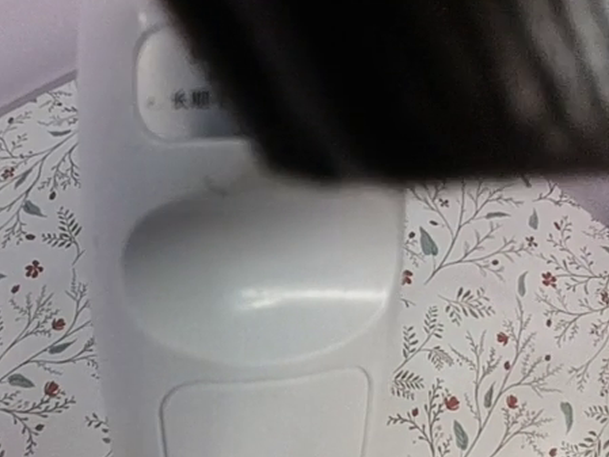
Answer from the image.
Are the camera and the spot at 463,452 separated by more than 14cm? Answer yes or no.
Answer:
yes
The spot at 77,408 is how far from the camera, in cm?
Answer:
Approximately 27.9cm.
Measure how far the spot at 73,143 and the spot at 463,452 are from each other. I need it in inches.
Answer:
They're about 18.2in apart.
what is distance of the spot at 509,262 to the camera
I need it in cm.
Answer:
I'd estimate 42.5cm.
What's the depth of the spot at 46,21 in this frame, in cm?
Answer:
The spot at 46,21 sits about 46.7cm away.
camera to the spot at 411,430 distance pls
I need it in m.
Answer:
0.309m from the camera.
